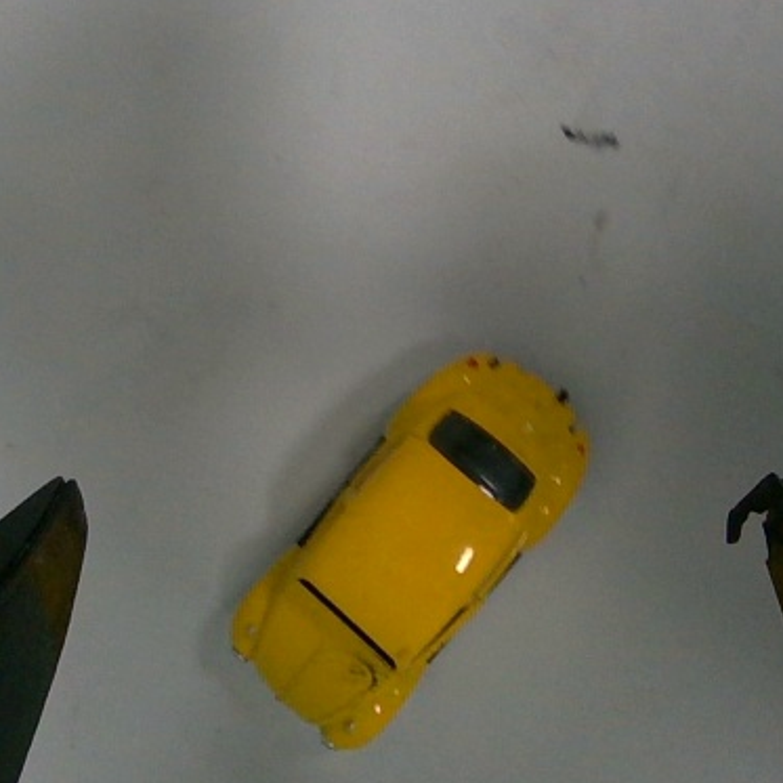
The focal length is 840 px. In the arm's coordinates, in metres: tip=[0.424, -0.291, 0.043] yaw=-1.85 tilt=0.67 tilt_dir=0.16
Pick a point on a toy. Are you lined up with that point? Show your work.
Toy: pixel (416, 551)
Spot straight below the gripper: (491, 434)
Gap right in the picture ≈ -0.015 m
Gap up in the picture ≈ -0.025 m
Picture right, in the arm's axes = (cos(yaw), sin(yaw)) = (cos(-1.85), sin(-1.85)) = (-0.276, -0.961)
Picture up, in the arm's axes = (-sin(yaw), cos(yaw)) = (0.961, -0.276)
Move = gap right * picture right + gap up * picture up = -0.015 * (-0.276, -0.961) + (-0.025) * (0.961, -0.276) = (-0.020, 0.021) m
New position = tip + move = (0.424, -0.291) + (-0.020, 0.021) = (0.404, -0.270) m
Distance to move = sqrt((-0.020)^2 + 0.021^2) = 0.029 m
Lined up (within 0.02 m)? 0.029 >= 0.02, so no
